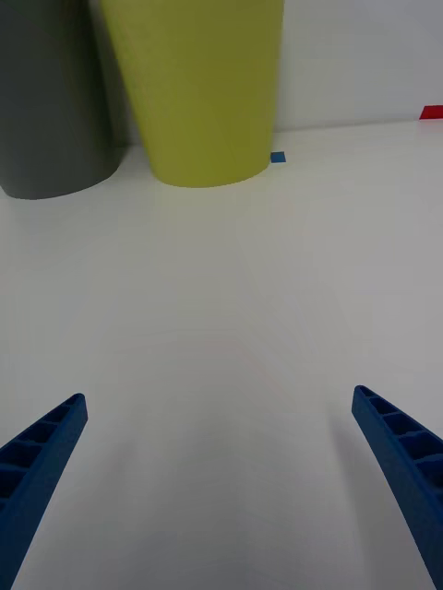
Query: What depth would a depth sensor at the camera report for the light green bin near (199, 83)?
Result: 35 centimetres
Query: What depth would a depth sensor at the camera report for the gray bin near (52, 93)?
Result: 37 centimetres
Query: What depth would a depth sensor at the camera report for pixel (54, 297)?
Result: 29 centimetres
